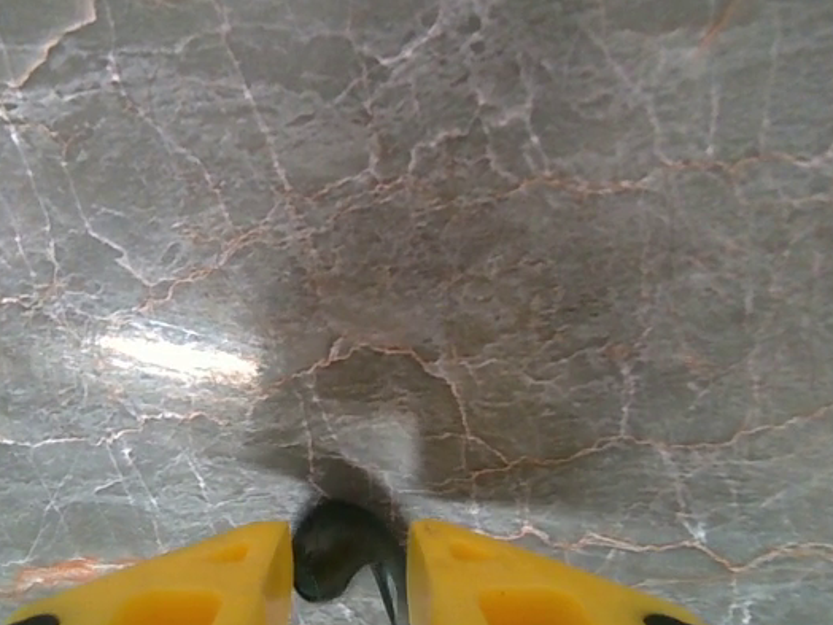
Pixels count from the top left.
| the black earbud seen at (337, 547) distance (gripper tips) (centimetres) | 1 |
